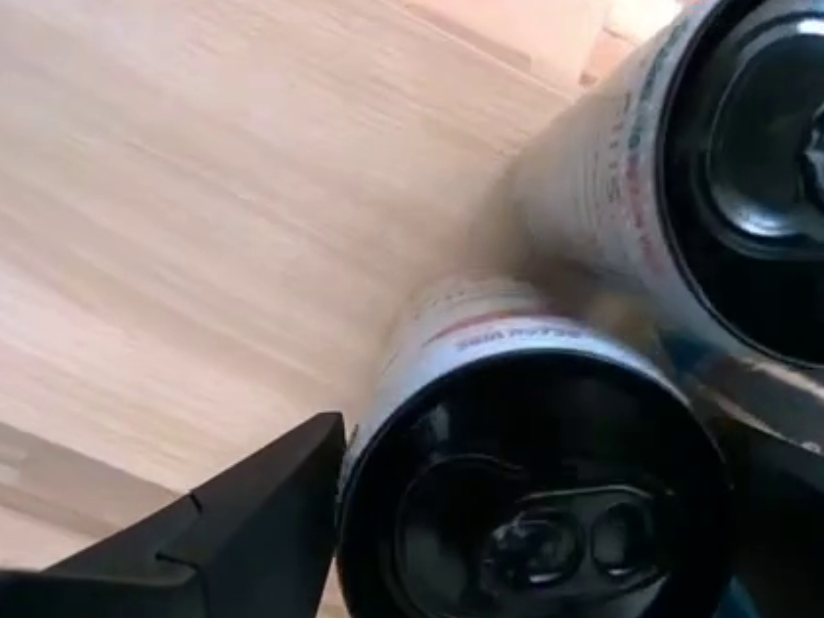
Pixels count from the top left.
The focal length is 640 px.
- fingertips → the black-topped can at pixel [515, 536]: 25 mm
